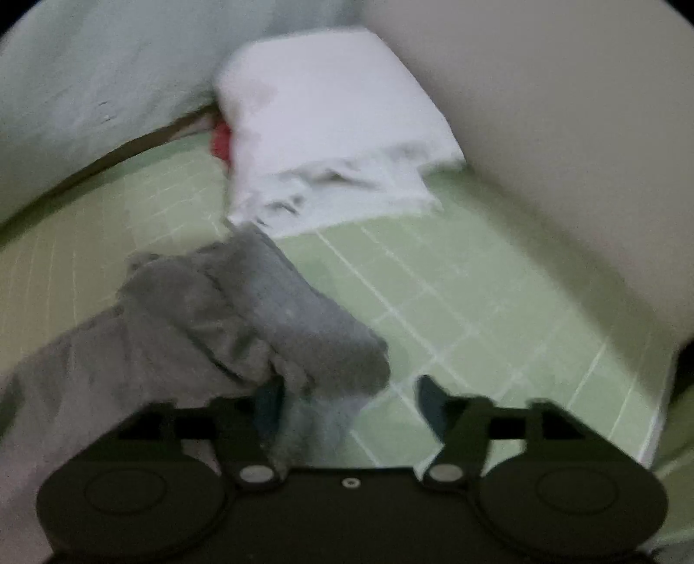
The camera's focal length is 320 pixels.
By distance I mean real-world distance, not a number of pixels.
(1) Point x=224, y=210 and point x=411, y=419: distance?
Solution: 237 mm
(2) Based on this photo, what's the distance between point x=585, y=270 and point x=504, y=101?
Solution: 204 mm
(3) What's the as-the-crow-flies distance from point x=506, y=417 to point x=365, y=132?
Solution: 228 mm
